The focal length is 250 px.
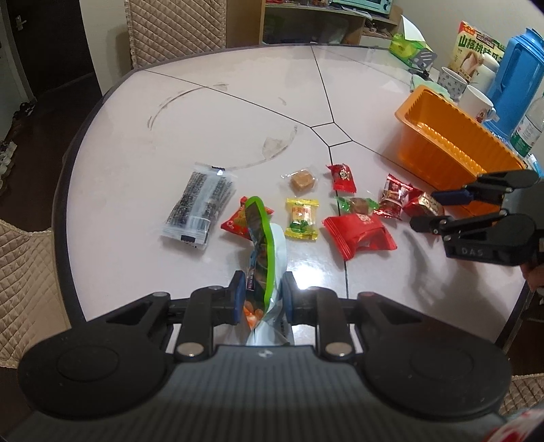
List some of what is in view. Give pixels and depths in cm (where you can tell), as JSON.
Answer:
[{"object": "clear dark packet", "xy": [200, 205]}, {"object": "blue jug", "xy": [513, 81]}, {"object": "round white table", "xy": [204, 119], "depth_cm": 33.9}, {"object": "water bottle", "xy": [529, 129]}]

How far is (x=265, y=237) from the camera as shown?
154 millimetres

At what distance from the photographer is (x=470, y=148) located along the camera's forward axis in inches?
13.77

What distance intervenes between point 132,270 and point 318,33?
159.8 centimetres

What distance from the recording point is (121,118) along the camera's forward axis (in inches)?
13.29

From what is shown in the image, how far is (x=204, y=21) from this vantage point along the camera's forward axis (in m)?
0.844

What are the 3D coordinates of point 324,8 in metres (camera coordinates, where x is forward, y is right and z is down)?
(0.860, 0.273, -0.953)

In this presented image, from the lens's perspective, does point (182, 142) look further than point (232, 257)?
Yes

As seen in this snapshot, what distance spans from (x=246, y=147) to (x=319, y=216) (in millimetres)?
126

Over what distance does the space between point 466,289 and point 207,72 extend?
546mm

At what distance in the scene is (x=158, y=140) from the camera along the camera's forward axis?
30.9cm

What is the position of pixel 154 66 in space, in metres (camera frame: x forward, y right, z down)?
(0.448, -0.242, -0.324)

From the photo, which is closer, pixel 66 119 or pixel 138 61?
pixel 138 61

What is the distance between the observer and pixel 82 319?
6.95 inches

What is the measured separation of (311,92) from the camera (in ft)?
1.330

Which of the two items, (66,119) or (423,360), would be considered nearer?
(423,360)

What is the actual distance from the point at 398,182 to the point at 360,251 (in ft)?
0.319

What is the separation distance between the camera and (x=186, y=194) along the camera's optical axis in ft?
0.769
